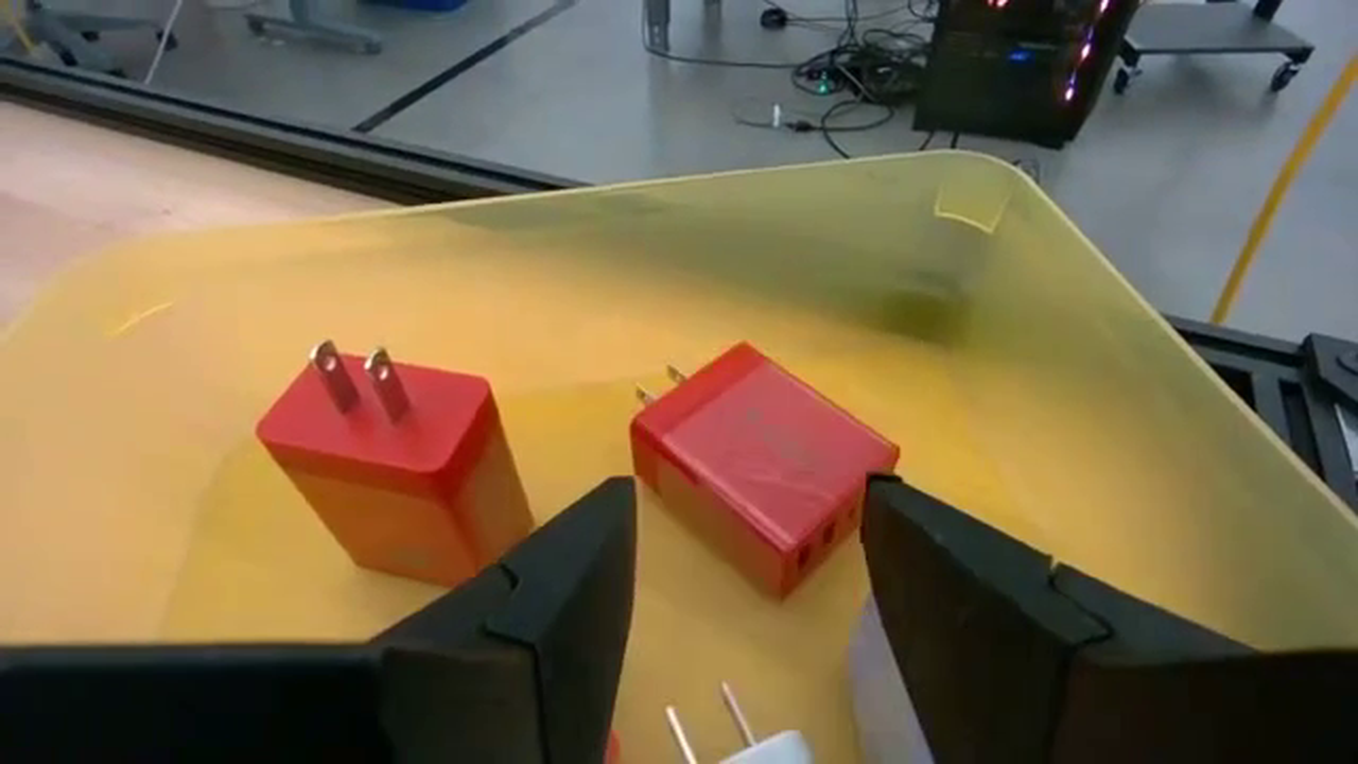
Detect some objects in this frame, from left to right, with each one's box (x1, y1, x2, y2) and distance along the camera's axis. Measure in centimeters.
yellow plastic bin: [0, 151, 1358, 764], 21.6 cm
red charger: [257, 342, 533, 586], 13.8 cm
red charger: [630, 344, 900, 598], 17.1 cm
black cable: [730, 100, 819, 132], 216.6 cm
black electronic box: [915, 0, 1139, 149], 191.0 cm

